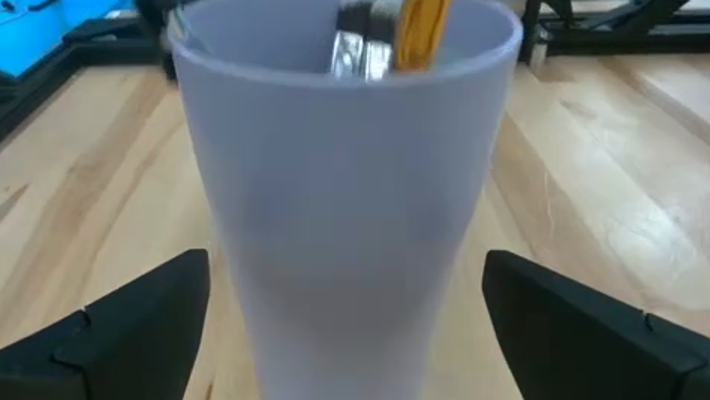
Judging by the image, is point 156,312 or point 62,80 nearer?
point 156,312

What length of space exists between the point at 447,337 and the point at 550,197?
121 millimetres

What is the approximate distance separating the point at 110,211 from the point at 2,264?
0.057m

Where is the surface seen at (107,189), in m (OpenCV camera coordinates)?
(-0.147, -0.006, 0.276)

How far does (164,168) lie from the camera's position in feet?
0.967

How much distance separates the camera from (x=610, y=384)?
0.245 ft

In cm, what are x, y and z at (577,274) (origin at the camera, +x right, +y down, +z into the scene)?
(10.1, 3.4, 23.1)

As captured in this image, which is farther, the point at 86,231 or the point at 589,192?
the point at 589,192

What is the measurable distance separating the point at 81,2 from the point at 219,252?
161.96 inches

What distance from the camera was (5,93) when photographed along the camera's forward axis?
332 millimetres

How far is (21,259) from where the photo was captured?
22.6 centimetres

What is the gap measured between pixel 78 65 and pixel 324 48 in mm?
391

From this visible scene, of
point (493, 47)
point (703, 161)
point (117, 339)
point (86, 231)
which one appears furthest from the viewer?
point (703, 161)

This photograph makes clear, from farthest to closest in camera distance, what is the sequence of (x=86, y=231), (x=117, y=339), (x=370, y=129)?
(x=86, y=231) > (x=370, y=129) > (x=117, y=339)

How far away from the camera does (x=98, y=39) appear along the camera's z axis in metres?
0.440

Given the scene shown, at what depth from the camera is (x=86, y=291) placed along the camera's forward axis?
212mm

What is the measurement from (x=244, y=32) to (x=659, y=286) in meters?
0.208

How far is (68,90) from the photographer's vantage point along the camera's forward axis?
15.35 inches

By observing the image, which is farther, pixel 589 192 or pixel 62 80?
pixel 62 80

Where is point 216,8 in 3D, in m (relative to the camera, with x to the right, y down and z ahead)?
(-0.036, -0.050, 0.121)

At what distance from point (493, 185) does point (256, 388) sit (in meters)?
0.178

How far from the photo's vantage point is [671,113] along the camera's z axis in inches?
14.35

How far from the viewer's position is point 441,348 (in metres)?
0.196
